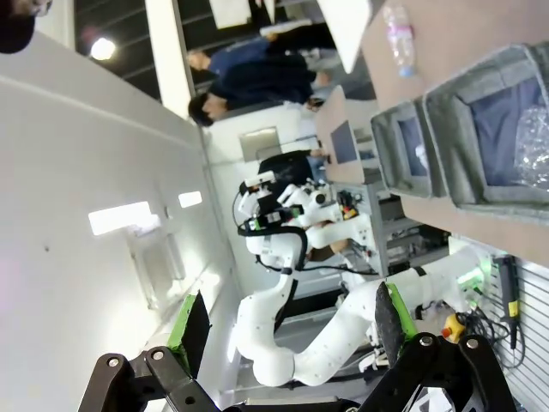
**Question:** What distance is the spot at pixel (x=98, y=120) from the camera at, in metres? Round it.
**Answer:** 2.41

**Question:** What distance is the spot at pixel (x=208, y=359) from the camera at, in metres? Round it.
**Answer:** 3.39

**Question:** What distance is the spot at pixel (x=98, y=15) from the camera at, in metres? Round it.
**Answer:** 5.01

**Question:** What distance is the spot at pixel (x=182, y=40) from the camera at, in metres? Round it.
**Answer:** 5.29

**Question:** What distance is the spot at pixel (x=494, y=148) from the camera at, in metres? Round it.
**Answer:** 0.43

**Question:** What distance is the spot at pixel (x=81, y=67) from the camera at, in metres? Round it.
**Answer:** 2.21

